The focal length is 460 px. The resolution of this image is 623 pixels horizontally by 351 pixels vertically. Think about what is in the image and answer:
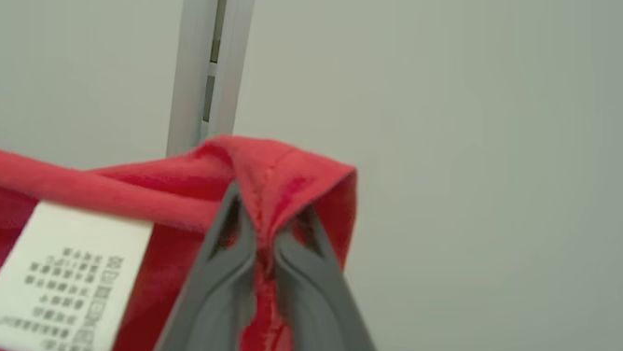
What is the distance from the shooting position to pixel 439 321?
23.02 inches

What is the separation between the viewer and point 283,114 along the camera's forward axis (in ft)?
1.755

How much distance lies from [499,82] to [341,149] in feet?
0.586

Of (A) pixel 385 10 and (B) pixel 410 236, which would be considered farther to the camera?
(B) pixel 410 236

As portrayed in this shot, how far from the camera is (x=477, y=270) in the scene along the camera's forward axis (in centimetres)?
56.4

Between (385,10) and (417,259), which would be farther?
(417,259)

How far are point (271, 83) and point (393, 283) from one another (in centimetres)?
27.8

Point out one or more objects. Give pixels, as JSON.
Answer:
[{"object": "white care label", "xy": [60, 285]}]

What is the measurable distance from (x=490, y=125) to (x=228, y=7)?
317 millimetres

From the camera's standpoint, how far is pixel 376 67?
0.514 meters

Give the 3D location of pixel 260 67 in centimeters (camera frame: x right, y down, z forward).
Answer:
(-5.8, -12.5, 52.5)

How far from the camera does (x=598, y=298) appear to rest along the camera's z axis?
562 millimetres

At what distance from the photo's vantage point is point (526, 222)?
1.788 ft

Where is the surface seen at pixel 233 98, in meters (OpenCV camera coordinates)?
(-0.092, -0.092, 0.537)

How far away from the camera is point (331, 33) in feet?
1.667

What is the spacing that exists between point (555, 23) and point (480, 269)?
0.276 metres

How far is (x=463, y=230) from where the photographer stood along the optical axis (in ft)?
1.814
